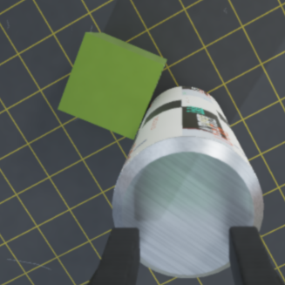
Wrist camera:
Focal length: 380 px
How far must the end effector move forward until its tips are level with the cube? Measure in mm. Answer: about 93 mm
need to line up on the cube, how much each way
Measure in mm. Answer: 39 mm to the left, 42 mm up
